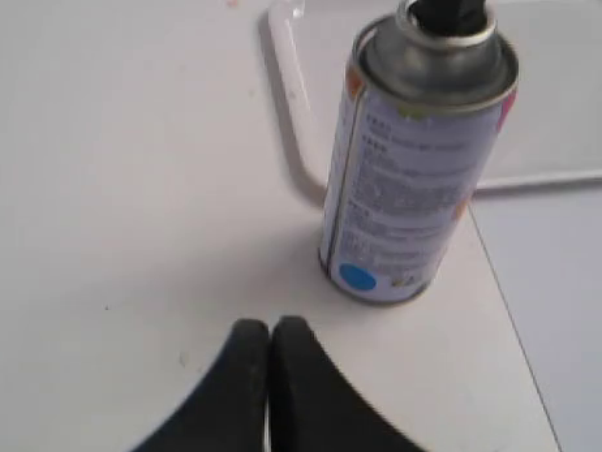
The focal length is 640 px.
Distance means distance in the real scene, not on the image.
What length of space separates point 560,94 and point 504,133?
56 mm

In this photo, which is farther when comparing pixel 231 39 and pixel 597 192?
pixel 231 39

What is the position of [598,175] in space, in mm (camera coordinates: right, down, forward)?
(164, -28, 368)

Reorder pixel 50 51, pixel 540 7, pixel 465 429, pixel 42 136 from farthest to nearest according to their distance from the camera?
pixel 540 7
pixel 50 51
pixel 42 136
pixel 465 429

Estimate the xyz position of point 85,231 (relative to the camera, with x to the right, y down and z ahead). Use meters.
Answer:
(-0.112, 0.003, 0.328)

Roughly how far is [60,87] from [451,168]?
26.6cm

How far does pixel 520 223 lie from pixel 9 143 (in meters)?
0.287

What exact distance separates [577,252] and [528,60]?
152mm

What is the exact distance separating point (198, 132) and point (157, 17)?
117 mm

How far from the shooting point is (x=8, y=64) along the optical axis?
0.402 m

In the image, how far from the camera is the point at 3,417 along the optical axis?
26.9 cm

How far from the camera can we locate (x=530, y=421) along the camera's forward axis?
28.6 cm

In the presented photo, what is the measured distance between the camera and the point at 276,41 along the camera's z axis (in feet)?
1.384

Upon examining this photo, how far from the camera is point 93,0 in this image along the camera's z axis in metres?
0.448

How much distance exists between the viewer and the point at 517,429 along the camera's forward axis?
283 mm

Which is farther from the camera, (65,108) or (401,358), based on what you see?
(65,108)

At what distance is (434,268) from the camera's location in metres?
0.304

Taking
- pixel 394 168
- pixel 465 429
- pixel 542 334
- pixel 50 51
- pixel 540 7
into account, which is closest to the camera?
pixel 394 168

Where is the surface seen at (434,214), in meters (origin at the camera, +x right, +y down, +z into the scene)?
(0.052, -0.005, 0.253)

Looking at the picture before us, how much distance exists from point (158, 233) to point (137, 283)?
0.101 ft

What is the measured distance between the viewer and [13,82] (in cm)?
39.2

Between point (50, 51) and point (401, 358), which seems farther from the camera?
point (50, 51)

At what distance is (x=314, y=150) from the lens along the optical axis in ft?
1.207
